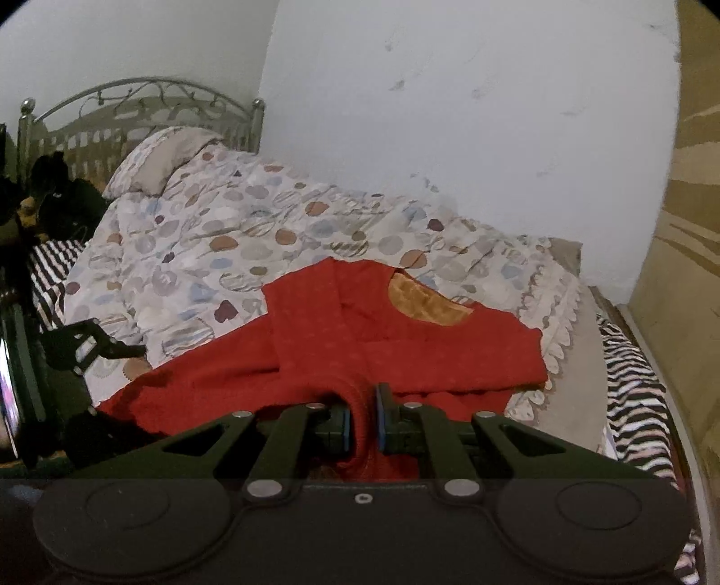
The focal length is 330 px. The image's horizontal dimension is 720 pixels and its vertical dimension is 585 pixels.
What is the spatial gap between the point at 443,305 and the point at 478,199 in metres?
1.09

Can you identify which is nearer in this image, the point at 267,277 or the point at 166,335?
the point at 166,335

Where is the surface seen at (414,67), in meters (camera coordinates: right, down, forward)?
(0.249, -1.219, 1.352)

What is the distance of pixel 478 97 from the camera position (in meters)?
1.28

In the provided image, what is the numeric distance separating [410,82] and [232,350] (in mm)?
1597

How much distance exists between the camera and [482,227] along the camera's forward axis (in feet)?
2.95

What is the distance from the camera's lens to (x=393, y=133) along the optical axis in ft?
5.04

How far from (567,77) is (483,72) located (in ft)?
1.33

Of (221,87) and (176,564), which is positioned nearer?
(176,564)

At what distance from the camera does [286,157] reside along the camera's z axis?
1.88 metres

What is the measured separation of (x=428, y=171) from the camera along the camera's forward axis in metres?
1.53

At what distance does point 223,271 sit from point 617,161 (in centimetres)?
157.4

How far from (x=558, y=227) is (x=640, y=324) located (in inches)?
22.52

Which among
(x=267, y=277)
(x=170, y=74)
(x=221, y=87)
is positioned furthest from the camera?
(x=221, y=87)

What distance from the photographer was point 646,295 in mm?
1024

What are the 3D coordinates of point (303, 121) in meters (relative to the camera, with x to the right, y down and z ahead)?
(-0.358, -1.118, 1.742)

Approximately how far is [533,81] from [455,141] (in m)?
0.51

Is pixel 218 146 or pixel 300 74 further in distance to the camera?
pixel 300 74

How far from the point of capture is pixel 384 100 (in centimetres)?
148.9

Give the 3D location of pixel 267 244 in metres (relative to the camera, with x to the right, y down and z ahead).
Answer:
(-0.221, -0.149, 0.731)

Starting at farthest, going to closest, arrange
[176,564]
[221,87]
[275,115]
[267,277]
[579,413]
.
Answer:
[275,115]
[221,87]
[267,277]
[579,413]
[176,564]

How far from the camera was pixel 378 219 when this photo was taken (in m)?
0.81

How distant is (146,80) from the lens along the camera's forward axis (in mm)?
1091
